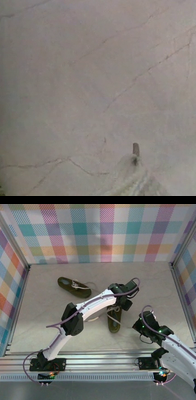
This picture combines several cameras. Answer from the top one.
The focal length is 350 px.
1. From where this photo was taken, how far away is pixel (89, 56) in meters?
0.169 m.
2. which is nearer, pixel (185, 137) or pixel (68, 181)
Pixel (185, 137).
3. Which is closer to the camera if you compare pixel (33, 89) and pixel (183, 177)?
Pixel (183, 177).
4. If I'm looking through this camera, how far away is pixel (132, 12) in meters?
0.157 m.
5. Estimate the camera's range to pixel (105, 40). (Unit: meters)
0.165 m.
